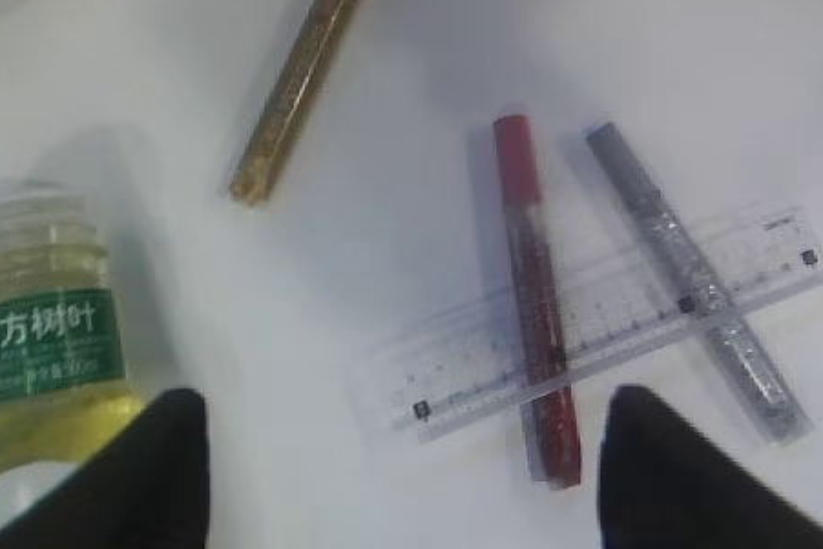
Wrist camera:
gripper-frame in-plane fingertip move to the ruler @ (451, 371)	1 inch to the right, 4 inches down.
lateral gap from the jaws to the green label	4 inches to the left.
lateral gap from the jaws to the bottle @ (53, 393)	4 inches to the left.
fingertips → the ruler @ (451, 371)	8 inches.
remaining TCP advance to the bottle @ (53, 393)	4 inches.
